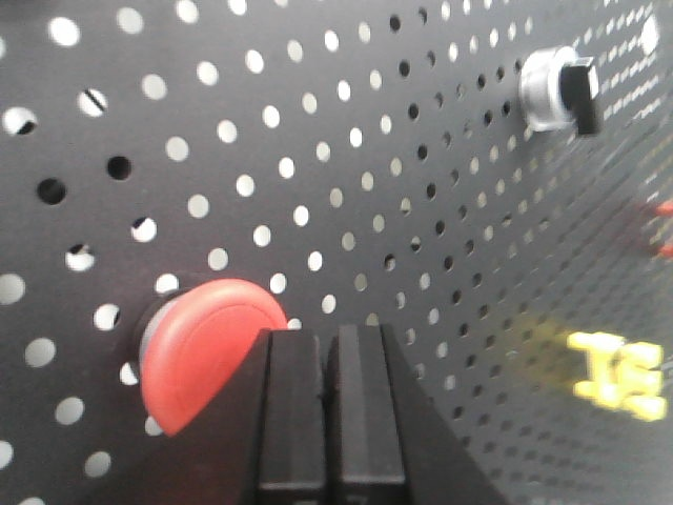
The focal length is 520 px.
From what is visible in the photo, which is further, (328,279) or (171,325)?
(328,279)

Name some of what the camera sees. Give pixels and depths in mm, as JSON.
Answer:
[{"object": "black rotary selector", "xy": [557, 88], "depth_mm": 234}]

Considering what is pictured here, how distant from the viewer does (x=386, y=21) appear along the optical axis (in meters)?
0.18

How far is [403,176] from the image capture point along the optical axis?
191 mm

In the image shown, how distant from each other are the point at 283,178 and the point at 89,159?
55 millimetres

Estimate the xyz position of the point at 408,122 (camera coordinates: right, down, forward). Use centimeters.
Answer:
(3.0, -4.0, 19.1)

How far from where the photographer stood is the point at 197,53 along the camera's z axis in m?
0.14

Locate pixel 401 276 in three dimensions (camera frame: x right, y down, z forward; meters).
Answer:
(0.028, 0.017, 0.195)

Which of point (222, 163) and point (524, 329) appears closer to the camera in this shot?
point (222, 163)

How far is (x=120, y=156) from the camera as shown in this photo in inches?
5.13

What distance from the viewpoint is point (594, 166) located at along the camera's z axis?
292 mm

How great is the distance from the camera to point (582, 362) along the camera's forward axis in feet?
0.99

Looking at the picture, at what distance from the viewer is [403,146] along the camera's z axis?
191 millimetres

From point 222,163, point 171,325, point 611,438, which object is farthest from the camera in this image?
point 611,438

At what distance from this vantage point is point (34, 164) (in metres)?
0.12

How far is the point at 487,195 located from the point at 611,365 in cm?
13.5

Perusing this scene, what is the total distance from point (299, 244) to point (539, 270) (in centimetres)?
14.9

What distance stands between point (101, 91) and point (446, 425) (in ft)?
0.35
